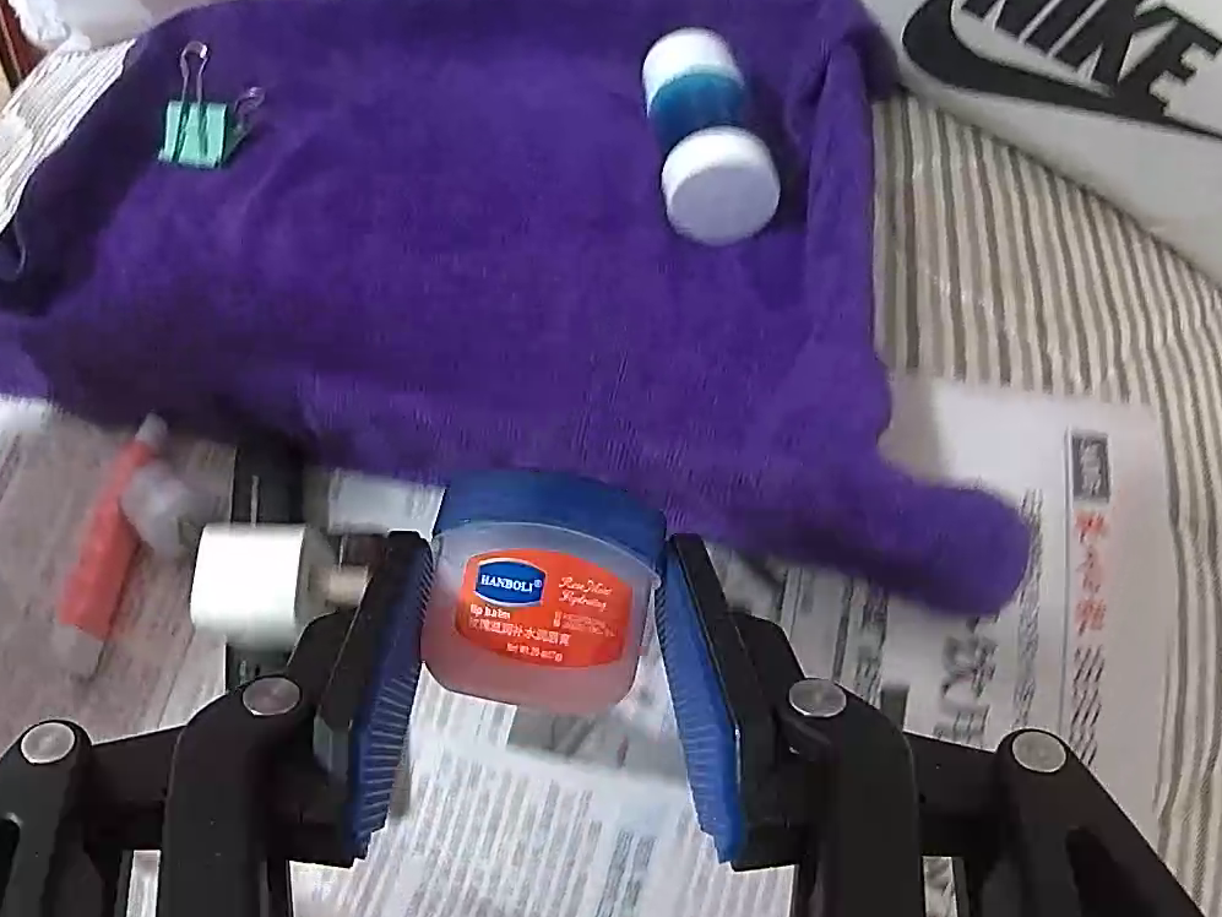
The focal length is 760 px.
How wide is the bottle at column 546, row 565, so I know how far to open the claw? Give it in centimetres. 3.3cm
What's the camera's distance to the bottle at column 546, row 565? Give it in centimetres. 10.7cm
